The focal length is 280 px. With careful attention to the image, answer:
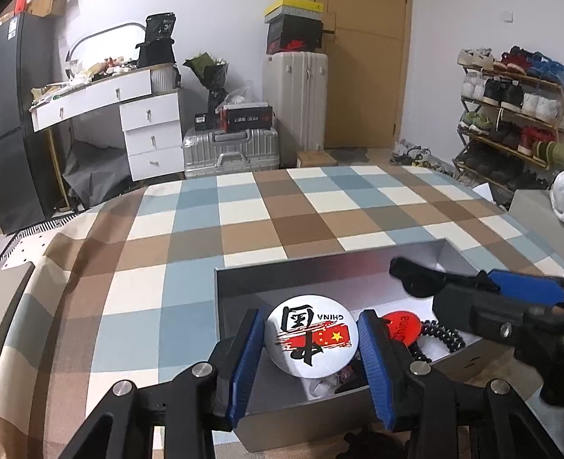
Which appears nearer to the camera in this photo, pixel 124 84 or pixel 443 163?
pixel 124 84

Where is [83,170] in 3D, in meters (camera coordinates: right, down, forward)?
(-1.267, -0.395, 1.396)

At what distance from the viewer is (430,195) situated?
1.410 feet

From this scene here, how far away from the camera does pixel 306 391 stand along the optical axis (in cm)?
15.6

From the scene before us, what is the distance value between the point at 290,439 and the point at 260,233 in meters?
0.235

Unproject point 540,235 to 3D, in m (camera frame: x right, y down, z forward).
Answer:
(0.430, 0.000, 0.309)

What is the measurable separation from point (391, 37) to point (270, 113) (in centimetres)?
146.6

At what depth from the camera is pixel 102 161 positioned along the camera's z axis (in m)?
1.492

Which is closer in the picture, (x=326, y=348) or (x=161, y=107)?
(x=326, y=348)

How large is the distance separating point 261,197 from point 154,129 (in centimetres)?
127.3

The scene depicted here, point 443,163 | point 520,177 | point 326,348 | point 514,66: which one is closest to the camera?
point 326,348

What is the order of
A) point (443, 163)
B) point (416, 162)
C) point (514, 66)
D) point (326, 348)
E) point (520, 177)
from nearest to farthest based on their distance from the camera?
point (326, 348)
point (514, 66)
point (520, 177)
point (416, 162)
point (443, 163)

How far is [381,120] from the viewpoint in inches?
83.70

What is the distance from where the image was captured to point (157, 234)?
32.5 cm

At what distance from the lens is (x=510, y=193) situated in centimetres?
107.1

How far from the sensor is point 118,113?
5.158 ft

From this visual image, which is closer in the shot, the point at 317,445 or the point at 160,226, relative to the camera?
the point at 317,445

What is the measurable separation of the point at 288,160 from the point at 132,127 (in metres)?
0.934

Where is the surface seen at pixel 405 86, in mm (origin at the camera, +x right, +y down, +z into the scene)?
(1030, -1268, 2001)

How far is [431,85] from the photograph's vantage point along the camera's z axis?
171.8 centimetres

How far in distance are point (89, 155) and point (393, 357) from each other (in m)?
2.052

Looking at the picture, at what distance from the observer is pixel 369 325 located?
3.89 inches

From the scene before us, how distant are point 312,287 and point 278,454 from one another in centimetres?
11.5
